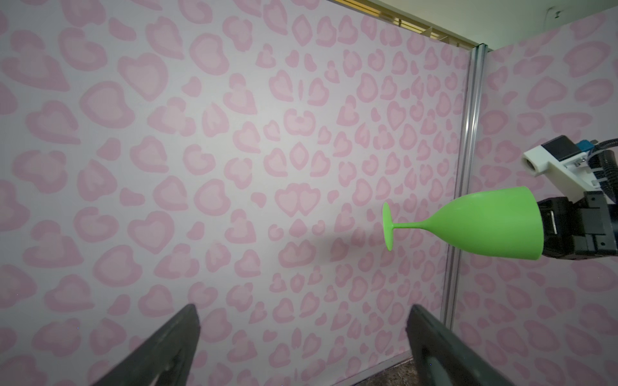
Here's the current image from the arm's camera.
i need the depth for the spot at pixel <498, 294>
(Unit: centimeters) 67.9
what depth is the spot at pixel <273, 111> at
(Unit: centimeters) 48.4
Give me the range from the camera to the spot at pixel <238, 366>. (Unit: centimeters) 50.3
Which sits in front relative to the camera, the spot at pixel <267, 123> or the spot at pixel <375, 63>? spot at pixel <267, 123>
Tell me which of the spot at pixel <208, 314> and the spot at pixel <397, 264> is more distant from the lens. spot at pixel <397, 264>
